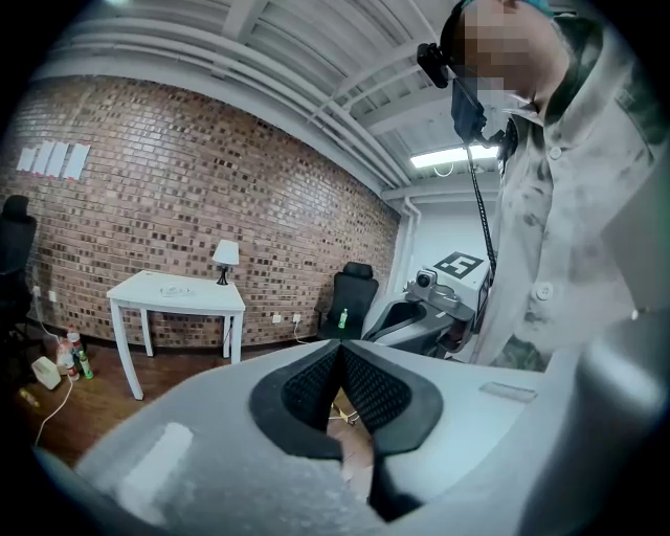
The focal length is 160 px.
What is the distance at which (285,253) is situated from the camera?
1587 mm

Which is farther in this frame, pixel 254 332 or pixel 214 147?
pixel 254 332

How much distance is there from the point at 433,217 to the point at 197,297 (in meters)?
3.200

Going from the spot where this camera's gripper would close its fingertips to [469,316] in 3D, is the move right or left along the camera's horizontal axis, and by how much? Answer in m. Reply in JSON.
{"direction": "right", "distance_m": 0.150}

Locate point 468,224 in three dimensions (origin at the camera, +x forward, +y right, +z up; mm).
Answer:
(2057, 2122, 665)

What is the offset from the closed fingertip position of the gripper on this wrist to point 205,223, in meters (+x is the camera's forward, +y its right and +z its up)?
(0.946, -1.078, 0.402)

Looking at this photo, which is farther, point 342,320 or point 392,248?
point 392,248

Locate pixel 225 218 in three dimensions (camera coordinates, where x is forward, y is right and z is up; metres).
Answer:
(1.158, -0.944, 0.408)

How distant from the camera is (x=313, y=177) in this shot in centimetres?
164.7

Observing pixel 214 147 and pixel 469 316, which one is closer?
pixel 469 316

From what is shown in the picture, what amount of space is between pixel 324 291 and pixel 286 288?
52.9 centimetres

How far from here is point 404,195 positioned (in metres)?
2.224

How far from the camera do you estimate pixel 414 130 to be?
1.502 m

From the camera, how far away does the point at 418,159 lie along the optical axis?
4.491 ft

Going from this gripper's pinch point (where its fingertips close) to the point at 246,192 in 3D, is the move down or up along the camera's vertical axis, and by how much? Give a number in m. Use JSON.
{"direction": "up", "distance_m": 0.717}

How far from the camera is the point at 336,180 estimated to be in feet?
6.109

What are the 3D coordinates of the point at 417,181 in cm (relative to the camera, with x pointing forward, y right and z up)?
(245.6, 145.1, 151.5)

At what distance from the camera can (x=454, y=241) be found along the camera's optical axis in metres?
2.181

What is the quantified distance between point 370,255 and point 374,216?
65.6 centimetres

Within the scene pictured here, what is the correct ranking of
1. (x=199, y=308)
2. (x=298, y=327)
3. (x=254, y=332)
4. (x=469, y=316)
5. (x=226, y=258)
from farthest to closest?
(x=298, y=327), (x=254, y=332), (x=226, y=258), (x=199, y=308), (x=469, y=316)

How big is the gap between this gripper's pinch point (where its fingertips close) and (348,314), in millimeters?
1680

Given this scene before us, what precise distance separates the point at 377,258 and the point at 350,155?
1.682 m

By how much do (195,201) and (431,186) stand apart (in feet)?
9.181

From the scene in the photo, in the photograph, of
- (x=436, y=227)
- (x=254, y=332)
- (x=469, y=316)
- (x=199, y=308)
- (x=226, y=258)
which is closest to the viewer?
(x=469, y=316)

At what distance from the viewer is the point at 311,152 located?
156.1cm

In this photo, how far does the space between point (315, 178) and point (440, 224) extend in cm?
213.2

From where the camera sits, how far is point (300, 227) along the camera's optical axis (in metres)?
1.662
